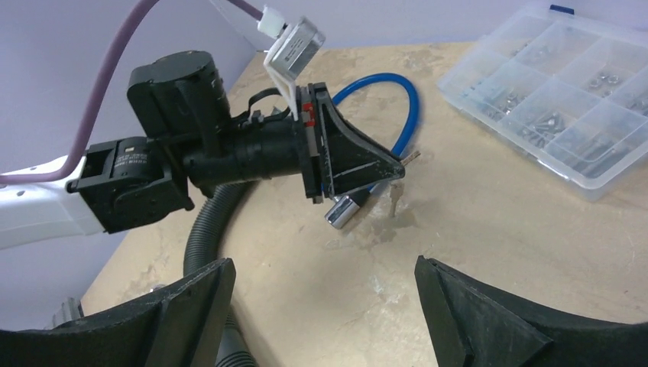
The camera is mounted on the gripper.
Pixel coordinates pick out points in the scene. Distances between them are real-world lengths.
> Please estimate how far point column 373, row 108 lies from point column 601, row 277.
It comes to 33.7 centimeters.
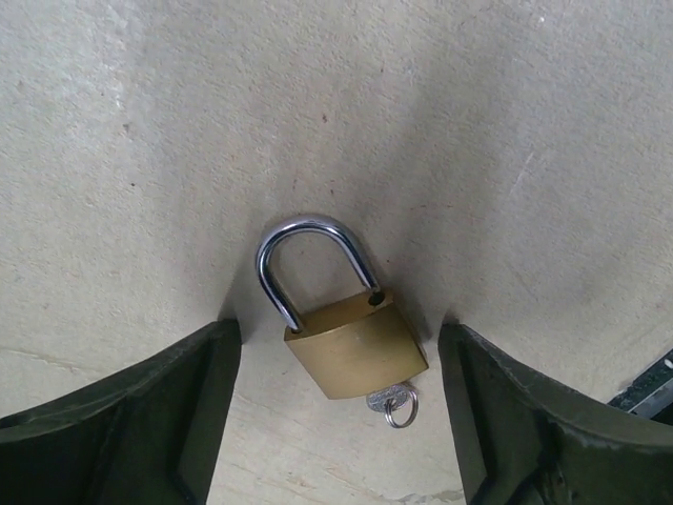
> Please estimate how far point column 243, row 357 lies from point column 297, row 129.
It comes to 8.7 centimeters.
